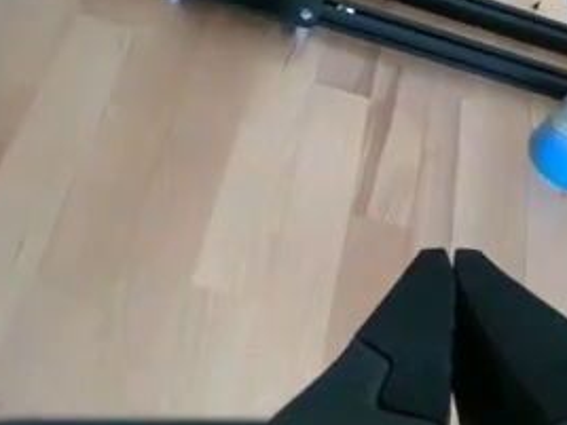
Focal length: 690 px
the spot at 227,239 observed depth:
47.8cm
direct distance the spot at 551,106–the spot at 75,360:
43.0cm
closer one (the spot at 75,360, the spot at 267,34):
The spot at 75,360
distance from camera to the spot at 212,111:
52.0cm
the spot at 34,53 depth value:
51.8cm
